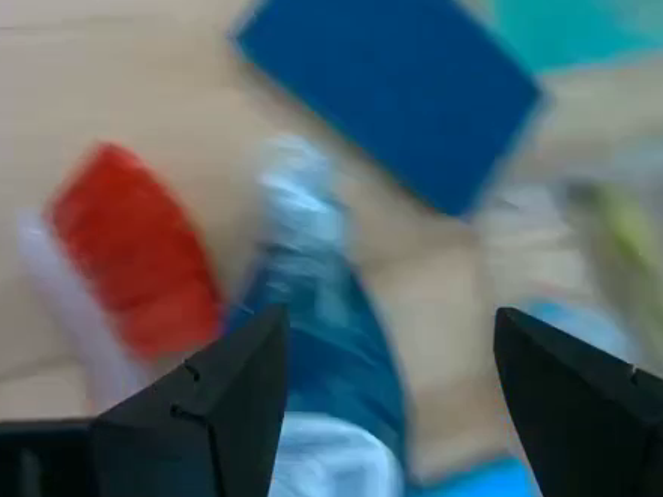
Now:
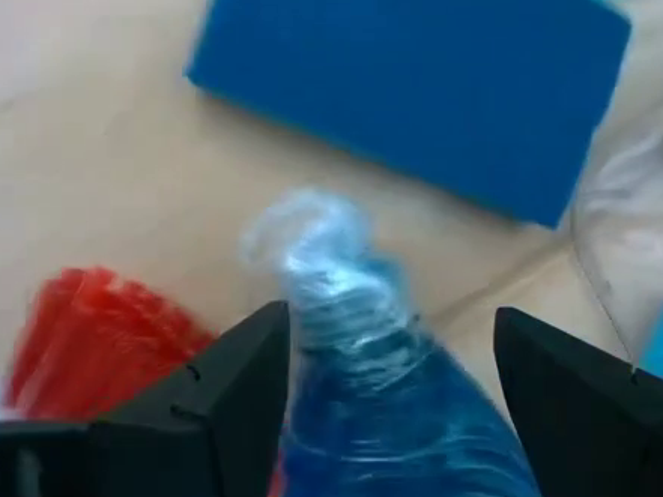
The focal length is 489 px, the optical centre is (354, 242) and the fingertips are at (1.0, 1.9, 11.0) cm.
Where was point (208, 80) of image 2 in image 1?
[250, 46]
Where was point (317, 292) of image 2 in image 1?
[286, 205]
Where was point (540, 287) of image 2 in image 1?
[444, 268]
